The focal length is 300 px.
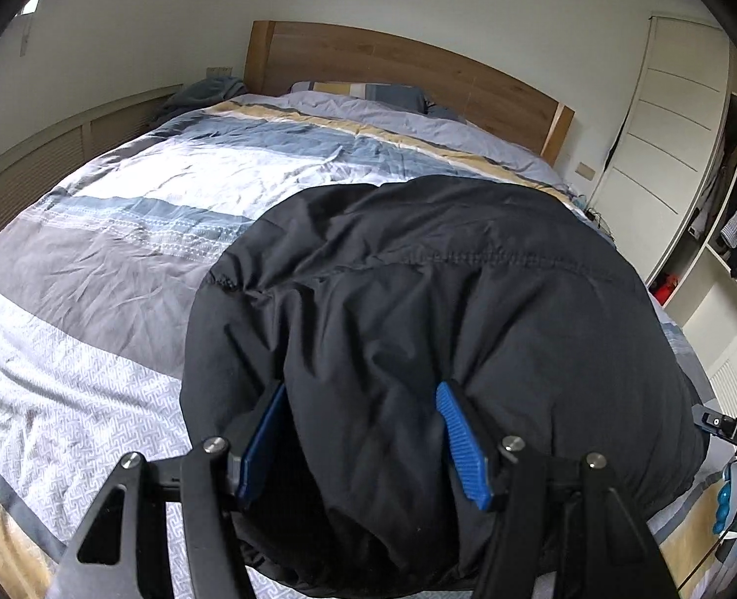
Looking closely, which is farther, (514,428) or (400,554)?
(514,428)

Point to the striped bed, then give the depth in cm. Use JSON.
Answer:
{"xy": [121, 250], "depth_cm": 26.3}

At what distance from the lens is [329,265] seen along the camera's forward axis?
18.6 centimetres

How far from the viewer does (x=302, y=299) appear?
5.92 inches

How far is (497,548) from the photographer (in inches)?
1.60

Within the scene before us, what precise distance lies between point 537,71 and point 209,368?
6.259 ft

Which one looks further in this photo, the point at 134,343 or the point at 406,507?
the point at 134,343

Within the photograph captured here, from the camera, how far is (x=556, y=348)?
0.425 feet

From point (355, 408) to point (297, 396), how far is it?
2.3 cm

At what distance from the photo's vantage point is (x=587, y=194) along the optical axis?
62.41 inches

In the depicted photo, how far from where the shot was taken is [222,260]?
18.9 cm

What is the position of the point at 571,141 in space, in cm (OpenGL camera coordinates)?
(125.6, 98.0, -136.8)

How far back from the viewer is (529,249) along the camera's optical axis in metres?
0.173

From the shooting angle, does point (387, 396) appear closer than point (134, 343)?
Yes

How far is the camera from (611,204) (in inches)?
55.94

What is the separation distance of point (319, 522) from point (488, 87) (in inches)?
69.22

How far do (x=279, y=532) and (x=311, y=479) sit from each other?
1.02 inches

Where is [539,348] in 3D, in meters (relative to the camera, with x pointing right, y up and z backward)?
(0.084, -0.023, -0.130)
